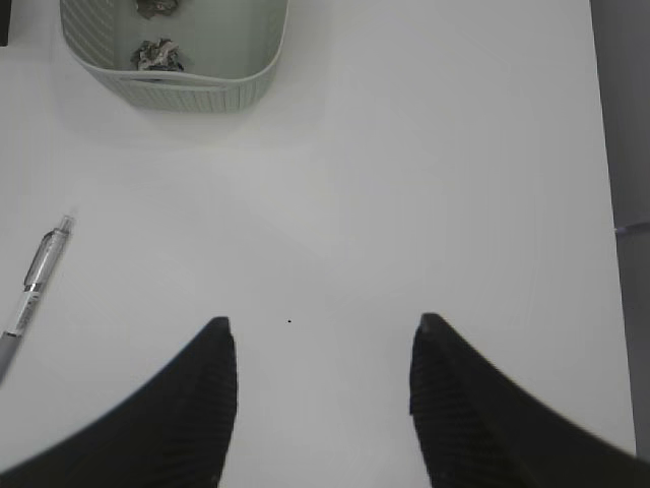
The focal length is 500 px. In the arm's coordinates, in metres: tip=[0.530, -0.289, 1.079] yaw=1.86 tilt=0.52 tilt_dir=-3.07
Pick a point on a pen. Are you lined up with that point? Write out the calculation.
Pen: pixel (48, 253)
Spot straight below the gripper: (272, 283)
Gap right in the picture ≈ -0.175 m
Gap up in the picture ≈ 0.026 m
Picture right, in the arm's axes = (cos(yaw), sin(yaw)) = (cos(1.86), sin(1.86)) = (-0.285, 0.958)
Picture up, in the arm's axes = (-sin(yaw), cos(yaw)) = (-0.958, -0.285)
Move = gap right * picture right + gap up * picture up = -0.175 * (-0.285, 0.958) + 0.026 * (-0.958, -0.285) = (0.025, -0.175) m
New position = tip + move = (0.530, -0.289) + (0.025, -0.175) = (0.555, -0.464) m
Distance to move = sqrt(0.025^2 + (-0.175)^2) = 0.177 m
Lined up (within 0.02 m)? 0.177 >= 0.02, so no
